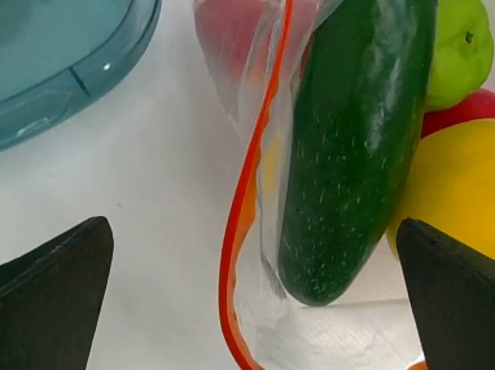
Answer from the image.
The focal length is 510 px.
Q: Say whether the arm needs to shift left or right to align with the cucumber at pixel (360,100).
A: right
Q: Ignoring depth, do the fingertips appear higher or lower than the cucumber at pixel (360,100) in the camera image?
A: lower
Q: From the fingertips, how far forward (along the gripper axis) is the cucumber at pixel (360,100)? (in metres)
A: 0.047 m
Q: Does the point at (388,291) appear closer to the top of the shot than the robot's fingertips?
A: no
